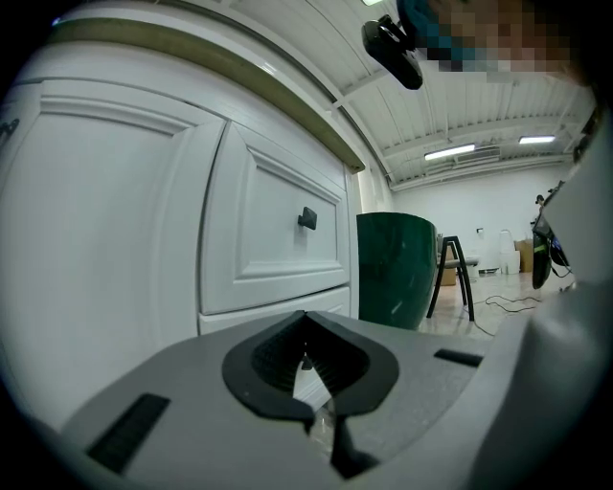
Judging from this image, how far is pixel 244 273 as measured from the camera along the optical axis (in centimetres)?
14.9

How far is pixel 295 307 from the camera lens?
197mm

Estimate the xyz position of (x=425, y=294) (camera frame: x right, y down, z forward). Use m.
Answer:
(0.583, 0.245, 0.566)

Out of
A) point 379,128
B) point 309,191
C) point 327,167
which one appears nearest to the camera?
point 309,191

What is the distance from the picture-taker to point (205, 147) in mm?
121

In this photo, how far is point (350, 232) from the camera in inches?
13.64

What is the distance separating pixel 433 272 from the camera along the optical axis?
22.99 inches

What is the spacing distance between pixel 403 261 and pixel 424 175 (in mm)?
4305

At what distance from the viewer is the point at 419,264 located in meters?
0.550

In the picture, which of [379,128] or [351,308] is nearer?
[351,308]

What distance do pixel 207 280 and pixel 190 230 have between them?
50 mm

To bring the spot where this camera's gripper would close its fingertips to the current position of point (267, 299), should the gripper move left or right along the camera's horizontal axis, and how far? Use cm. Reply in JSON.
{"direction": "left", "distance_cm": 5.4}

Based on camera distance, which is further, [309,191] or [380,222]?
[380,222]

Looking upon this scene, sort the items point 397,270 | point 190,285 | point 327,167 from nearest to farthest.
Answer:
1. point 190,285
2. point 327,167
3. point 397,270

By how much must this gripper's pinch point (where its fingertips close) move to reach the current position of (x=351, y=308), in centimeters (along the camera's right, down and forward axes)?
(10.4, 10.3, 21.5)

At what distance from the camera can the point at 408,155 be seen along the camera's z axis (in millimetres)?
2664

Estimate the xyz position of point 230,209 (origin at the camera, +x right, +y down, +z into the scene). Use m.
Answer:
(-0.080, -0.037, 0.142)

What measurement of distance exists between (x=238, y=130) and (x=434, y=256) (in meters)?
0.881

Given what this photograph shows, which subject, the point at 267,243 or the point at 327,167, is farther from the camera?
the point at 327,167

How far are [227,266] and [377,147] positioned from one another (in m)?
3.563

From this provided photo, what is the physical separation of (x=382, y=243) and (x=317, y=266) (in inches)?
18.96

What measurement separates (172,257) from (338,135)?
14.44 inches

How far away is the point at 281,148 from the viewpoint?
0.200m

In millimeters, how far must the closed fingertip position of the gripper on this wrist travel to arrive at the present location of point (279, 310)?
85

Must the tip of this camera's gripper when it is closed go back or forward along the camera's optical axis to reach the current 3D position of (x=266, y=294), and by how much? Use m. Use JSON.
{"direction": "forward", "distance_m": 0.056}

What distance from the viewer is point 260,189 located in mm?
176

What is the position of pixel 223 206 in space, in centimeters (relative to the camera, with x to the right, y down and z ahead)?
(-8.5, -3.9, 13.6)
